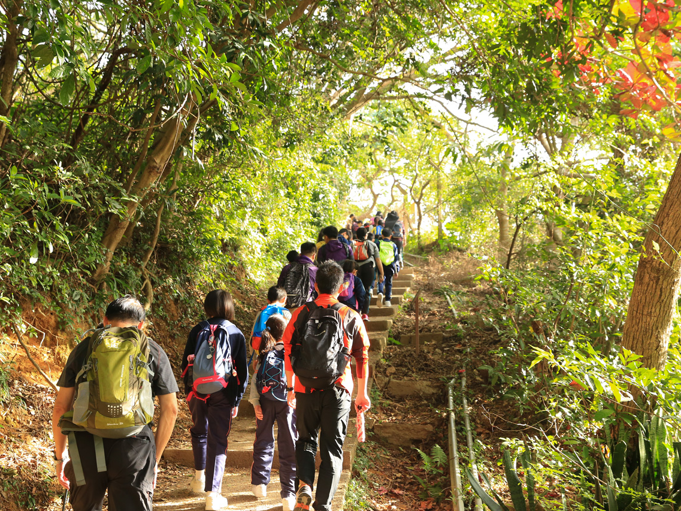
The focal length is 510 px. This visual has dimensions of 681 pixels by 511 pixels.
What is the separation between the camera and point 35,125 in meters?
5.22

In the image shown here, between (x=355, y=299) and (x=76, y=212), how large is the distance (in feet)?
13.1

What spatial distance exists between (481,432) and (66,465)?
4966 millimetres

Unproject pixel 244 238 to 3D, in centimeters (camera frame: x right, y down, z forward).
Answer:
(-161, -29, 848)

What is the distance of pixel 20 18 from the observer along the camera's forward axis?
10.3 ft

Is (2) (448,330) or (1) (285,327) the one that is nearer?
(1) (285,327)

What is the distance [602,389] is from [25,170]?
17.4ft

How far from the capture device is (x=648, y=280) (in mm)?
4181

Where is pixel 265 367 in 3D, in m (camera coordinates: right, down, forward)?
(-0.61, 0.91, 4.14)

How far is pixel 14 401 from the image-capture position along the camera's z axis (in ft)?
15.3

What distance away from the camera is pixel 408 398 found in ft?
25.1

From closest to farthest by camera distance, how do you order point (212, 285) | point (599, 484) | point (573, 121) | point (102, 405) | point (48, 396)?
point (102, 405) → point (599, 484) → point (48, 396) → point (212, 285) → point (573, 121)

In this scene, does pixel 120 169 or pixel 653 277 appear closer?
pixel 653 277

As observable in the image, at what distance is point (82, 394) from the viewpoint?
2.49 meters

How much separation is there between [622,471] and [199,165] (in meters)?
5.32

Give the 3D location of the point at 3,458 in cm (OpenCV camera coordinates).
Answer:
(-281, 169, 418)

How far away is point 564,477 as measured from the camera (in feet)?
12.5

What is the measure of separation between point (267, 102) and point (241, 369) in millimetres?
4079

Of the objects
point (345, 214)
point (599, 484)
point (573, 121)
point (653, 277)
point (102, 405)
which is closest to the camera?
point (102, 405)

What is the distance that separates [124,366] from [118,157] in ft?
15.8

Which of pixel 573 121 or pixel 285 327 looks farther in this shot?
pixel 573 121

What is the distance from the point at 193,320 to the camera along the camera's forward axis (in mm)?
8032

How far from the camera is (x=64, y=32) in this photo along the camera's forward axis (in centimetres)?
300
